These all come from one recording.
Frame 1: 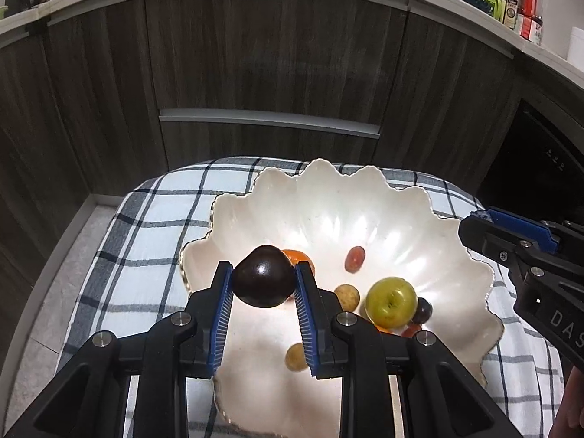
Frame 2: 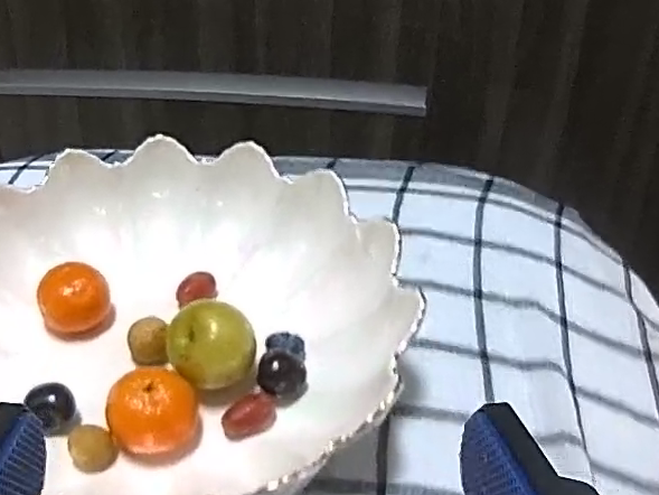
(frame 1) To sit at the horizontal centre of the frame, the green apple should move left.
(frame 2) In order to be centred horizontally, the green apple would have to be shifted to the right.
